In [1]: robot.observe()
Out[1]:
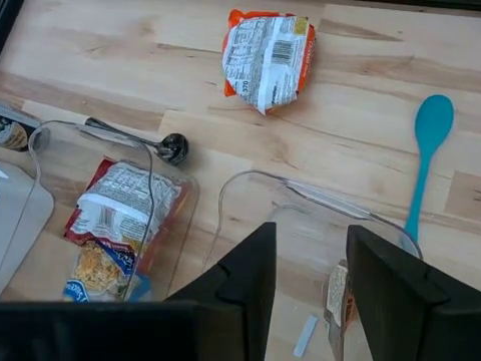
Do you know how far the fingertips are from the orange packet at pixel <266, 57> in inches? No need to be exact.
12 inches
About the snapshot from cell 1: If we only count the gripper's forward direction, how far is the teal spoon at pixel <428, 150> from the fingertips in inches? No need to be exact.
9 inches
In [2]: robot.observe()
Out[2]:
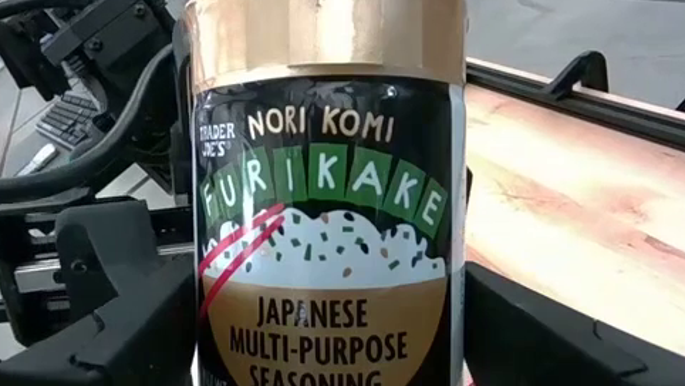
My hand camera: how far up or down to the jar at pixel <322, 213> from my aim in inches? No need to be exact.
1 inch up
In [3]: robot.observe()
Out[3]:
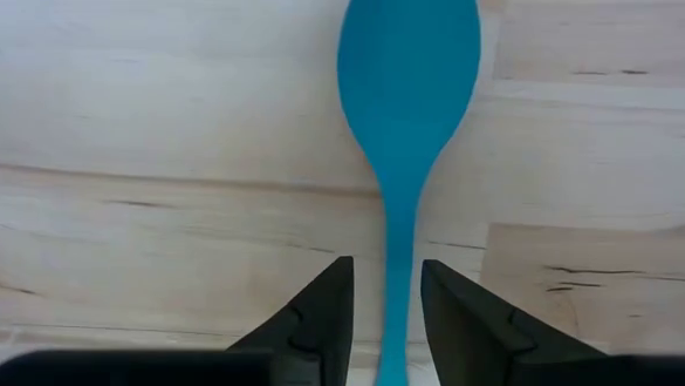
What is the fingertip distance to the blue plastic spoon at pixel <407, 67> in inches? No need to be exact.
2 inches
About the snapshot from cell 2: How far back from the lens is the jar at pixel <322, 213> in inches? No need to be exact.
3 inches
